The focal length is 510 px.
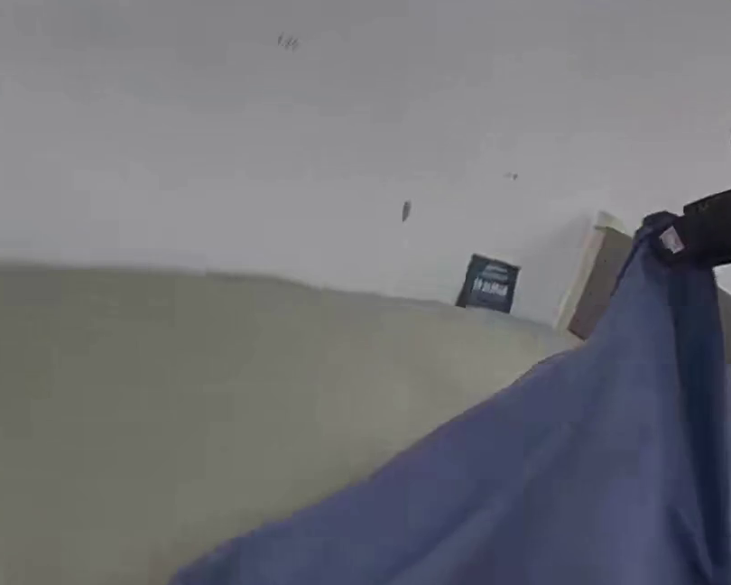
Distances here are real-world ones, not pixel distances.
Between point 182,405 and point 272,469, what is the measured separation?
12.8cm

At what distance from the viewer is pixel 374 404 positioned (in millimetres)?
651

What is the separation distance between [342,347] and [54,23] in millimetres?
748

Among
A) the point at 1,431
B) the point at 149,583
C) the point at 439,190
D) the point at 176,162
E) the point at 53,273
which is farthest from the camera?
the point at 439,190

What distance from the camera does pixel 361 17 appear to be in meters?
0.98

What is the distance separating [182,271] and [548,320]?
1.07 meters

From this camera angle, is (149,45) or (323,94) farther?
(323,94)

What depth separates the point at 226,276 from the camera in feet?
3.26

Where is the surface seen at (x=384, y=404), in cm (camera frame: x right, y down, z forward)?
(2.6, 14.2, 66.0)

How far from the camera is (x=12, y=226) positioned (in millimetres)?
800

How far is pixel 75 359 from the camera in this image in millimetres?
521

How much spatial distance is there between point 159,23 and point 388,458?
2.662 feet

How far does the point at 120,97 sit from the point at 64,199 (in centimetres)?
21.8

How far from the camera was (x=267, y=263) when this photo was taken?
1.07 m

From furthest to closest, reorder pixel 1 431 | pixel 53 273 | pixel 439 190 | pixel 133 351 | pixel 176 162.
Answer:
pixel 439 190 → pixel 176 162 → pixel 53 273 → pixel 133 351 → pixel 1 431

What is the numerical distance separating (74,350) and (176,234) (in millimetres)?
458

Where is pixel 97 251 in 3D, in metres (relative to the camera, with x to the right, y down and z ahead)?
(-0.501, -0.097, 0.896)

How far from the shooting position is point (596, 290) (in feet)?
4.50

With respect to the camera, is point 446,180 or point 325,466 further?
point 446,180

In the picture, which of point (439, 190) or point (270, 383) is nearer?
point (270, 383)

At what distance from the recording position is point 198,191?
956 millimetres

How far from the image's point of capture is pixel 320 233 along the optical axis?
1.11 meters

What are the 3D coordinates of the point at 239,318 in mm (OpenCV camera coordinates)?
(-196, 39, 791)
